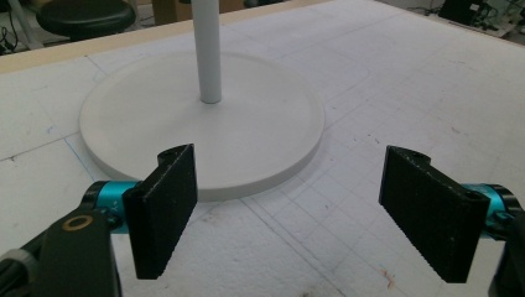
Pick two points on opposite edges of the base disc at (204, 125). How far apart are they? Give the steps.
Actual size: about 19.6 cm
Edge pixels: (79, 129), (323, 122)
Size in the image = sqrt((323 - 79)^2 + (129 - 122)^2) = 244 px
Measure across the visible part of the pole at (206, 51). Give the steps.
Actual size: about 1.8 cm
Edge pixels: (197, 52), (220, 51)
Size in the image = sqrt((220 - 197)^2 + (52 - 51)^2) = 23 px
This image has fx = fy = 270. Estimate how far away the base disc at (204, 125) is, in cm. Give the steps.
Depth = focal length * actual size / size in the image = 270 * 19.6 / 244 = 21.7 cm
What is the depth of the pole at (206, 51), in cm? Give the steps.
Depth = focal length * actual size / size in the image = 270 * 1.8 / 23 = 21.1 cm
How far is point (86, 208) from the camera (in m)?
0.076
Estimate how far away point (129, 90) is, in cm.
24.6
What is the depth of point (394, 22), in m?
0.543
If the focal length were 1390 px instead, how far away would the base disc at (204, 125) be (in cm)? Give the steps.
Depth = focal length * actual size / size in the image = 1390 * 19.6 / 244 = 111.7 cm
